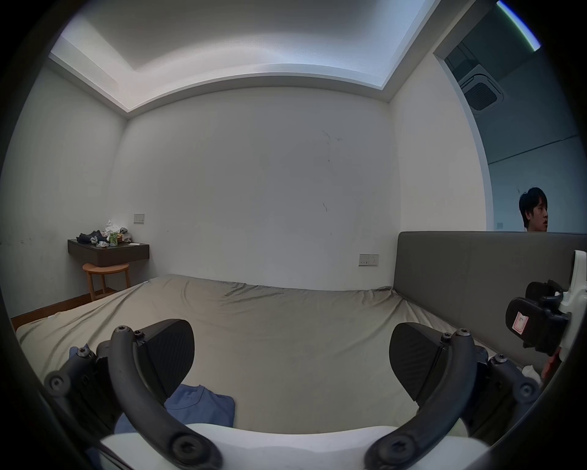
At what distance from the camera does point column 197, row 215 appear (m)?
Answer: 1.31 m.
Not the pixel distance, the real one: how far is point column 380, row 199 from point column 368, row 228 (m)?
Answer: The distance is about 0.27 m.
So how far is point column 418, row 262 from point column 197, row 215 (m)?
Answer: About 1.72 m apart.
